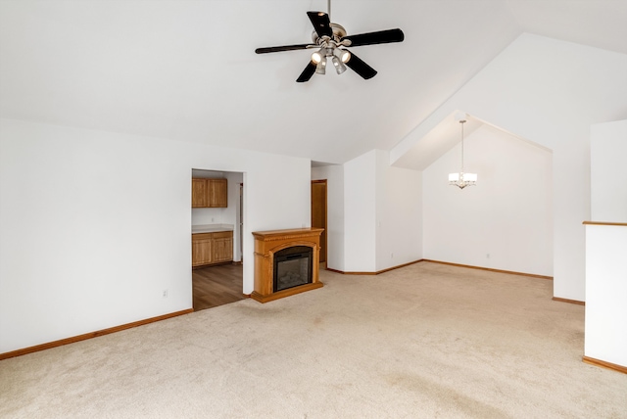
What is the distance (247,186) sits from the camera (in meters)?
4.70

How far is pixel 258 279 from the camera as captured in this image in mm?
4648

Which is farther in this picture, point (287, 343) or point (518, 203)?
point (518, 203)

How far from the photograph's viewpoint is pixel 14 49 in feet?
7.37

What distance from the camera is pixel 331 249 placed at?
6.54 m

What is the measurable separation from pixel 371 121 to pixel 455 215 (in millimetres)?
3658

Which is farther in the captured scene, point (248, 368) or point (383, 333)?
point (383, 333)

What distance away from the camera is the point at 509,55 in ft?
15.4

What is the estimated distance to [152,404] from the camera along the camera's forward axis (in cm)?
216

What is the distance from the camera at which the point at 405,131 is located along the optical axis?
5.78 meters

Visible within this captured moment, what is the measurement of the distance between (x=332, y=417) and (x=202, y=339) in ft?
6.01

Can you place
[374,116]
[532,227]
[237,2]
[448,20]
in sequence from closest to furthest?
[237,2]
[448,20]
[374,116]
[532,227]

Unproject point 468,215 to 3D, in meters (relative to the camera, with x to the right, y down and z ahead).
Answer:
(3.70, 0.15, 6.79)

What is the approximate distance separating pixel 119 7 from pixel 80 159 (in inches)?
73.0

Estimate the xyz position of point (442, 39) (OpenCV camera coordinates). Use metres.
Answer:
(1.68, -2.22, 3.72)

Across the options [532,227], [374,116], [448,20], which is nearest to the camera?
[448,20]

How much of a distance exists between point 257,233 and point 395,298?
2.46 meters

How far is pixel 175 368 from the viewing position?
2.64 meters

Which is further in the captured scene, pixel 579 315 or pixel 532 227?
pixel 532 227

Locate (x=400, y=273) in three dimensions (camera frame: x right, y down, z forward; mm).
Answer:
(1894, 1402, 6234)

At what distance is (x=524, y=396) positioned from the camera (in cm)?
224

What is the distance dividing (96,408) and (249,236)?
2.86 m

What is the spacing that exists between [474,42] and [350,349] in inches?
175
